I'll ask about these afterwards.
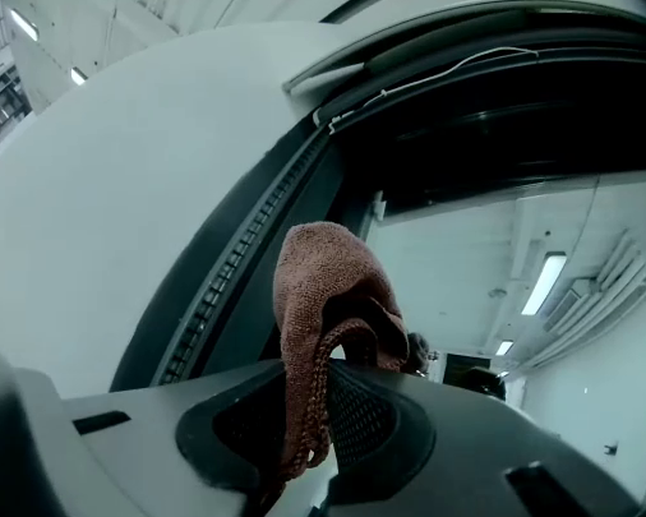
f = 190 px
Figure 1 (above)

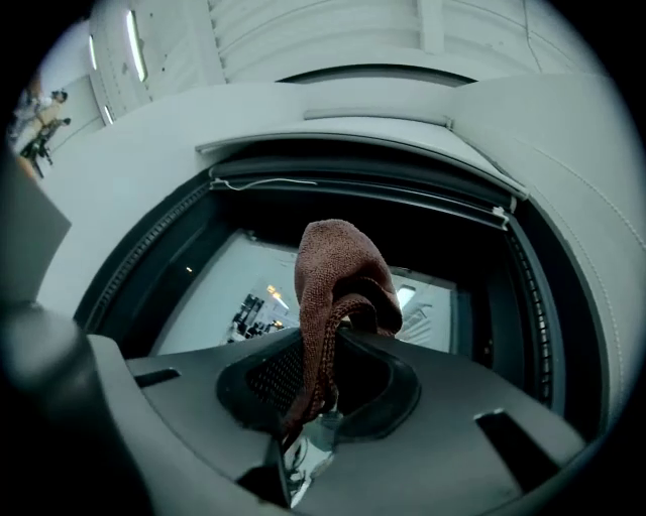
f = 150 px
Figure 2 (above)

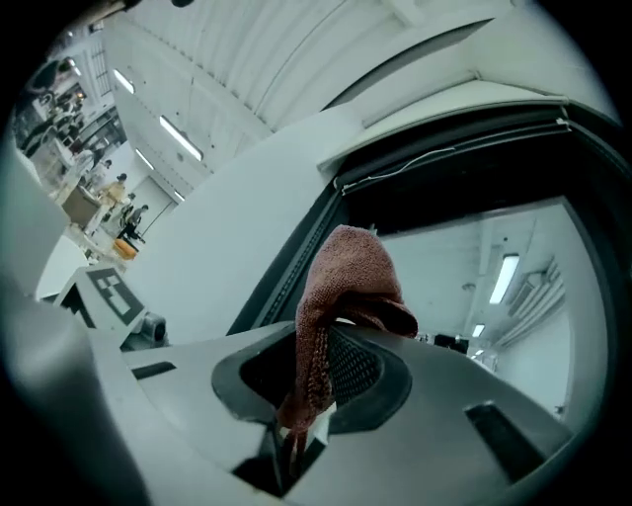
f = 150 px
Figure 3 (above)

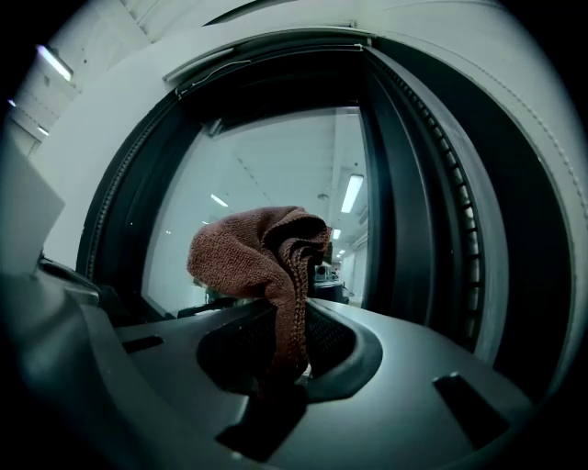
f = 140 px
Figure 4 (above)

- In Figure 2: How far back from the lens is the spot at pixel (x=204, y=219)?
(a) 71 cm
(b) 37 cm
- (b)
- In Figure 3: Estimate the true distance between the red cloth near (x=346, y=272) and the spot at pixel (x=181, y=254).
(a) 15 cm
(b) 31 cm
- (b)
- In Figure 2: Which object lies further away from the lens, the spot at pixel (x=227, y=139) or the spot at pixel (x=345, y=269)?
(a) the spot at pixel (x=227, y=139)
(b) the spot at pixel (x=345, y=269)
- (a)
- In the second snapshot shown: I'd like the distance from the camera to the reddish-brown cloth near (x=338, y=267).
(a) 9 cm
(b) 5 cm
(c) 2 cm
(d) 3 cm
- (a)
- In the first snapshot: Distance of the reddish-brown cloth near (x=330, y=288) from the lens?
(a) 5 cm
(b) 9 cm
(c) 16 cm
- (b)
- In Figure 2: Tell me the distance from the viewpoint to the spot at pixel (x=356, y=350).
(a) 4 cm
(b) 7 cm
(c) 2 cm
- (b)
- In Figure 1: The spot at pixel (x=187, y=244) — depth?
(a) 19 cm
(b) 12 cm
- (a)
